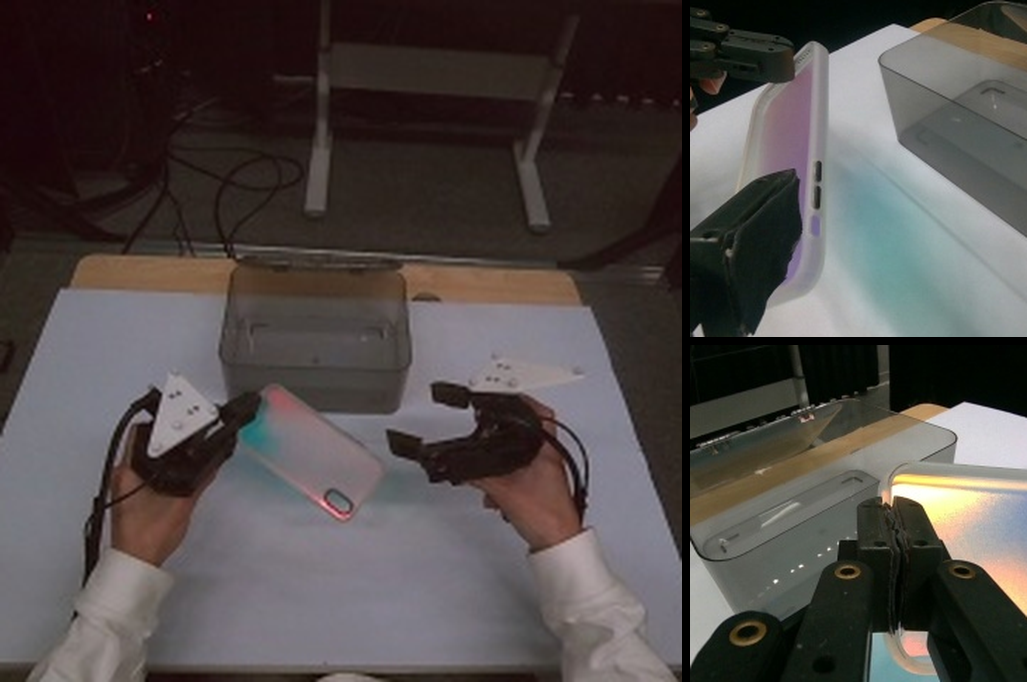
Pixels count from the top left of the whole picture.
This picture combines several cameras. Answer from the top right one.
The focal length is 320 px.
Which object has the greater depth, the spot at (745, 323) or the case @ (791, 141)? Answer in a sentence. The case @ (791, 141) sits farther back.
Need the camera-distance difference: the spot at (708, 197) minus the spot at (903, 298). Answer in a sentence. The spot at (708, 197) sits 143mm further back.
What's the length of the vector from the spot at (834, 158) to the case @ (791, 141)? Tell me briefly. Close to 180mm.
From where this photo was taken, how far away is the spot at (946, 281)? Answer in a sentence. That's 235mm.
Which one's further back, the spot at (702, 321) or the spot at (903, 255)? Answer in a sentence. The spot at (903, 255) is the farther one.
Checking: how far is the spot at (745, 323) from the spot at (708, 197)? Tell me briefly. Best guess: 341mm.
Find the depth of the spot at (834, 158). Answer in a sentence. I'd estimate 370mm.
